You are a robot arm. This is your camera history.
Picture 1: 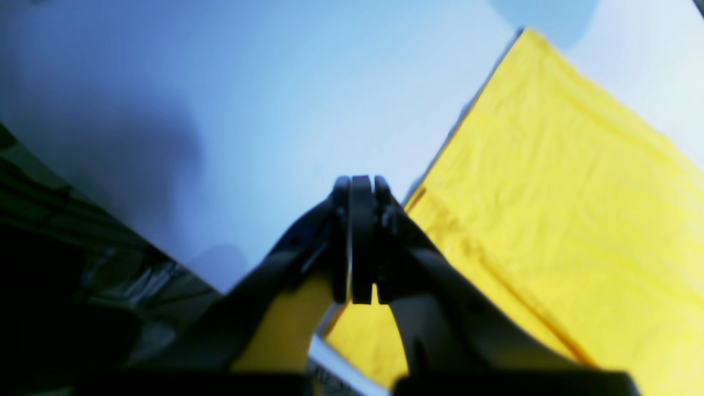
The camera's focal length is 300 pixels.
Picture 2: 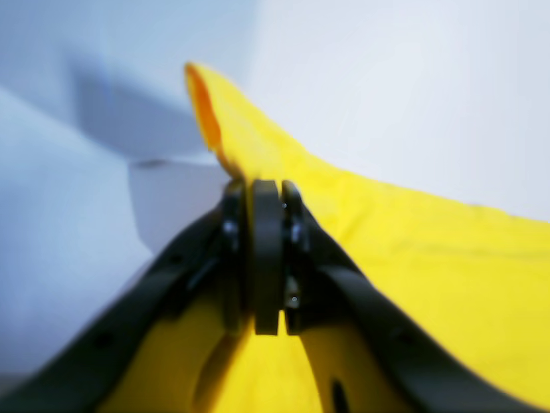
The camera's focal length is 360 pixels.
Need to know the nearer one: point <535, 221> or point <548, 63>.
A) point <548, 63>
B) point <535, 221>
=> B
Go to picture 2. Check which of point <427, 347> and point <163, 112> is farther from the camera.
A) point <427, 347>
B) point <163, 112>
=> B
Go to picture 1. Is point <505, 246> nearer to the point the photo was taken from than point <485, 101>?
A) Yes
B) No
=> A
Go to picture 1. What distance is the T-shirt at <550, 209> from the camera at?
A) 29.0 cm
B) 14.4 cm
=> A
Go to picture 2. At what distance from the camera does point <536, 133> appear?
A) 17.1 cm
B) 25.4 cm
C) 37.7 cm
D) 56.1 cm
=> B
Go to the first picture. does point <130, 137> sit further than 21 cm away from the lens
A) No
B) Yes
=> B
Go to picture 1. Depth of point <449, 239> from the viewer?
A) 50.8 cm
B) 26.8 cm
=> B
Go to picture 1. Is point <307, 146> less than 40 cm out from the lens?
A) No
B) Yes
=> B
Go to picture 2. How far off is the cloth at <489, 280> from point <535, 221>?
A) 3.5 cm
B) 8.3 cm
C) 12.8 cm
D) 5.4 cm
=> D
